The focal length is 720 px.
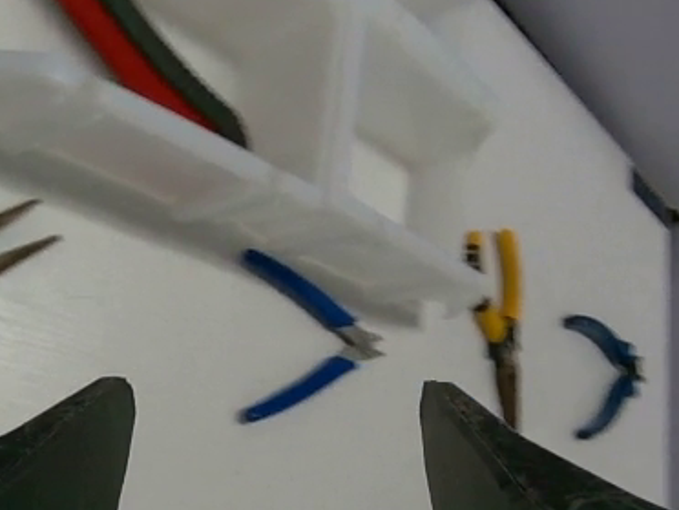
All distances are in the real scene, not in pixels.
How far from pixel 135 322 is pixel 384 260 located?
5.36 inches

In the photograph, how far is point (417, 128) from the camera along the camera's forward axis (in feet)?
1.536

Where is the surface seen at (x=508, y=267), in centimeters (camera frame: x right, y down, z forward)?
(13.4, 1.1, 58.2)

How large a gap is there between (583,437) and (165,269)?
447mm

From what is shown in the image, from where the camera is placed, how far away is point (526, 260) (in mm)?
621

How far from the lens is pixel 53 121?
0.276m

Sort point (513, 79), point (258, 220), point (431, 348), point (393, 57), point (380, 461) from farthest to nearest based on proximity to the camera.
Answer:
point (513, 79)
point (431, 348)
point (380, 461)
point (393, 57)
point (258, 220)

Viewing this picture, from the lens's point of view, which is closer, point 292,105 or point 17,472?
point 17,472

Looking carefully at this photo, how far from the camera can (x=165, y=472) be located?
0.333m

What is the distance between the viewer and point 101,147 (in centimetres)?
29.9

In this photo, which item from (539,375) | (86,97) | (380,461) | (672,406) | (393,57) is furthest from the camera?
(672,406)

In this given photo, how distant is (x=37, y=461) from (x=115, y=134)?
0.206m

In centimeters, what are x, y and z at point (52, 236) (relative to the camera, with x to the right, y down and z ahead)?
(-12.8, -0.8, 31.3)

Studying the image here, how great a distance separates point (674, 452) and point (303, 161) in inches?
26.01

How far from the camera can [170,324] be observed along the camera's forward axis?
351mm

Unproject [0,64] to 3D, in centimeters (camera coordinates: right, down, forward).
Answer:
(-11.7, -6.5, 24.6)

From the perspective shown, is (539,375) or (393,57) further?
(539,375)

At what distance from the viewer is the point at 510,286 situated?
57.9 cm

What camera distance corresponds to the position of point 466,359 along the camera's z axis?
1.743ft

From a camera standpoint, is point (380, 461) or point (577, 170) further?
point (577, 170)

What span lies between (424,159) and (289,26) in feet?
0.524

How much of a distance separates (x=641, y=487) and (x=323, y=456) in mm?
458

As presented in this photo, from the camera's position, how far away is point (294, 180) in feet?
1.054
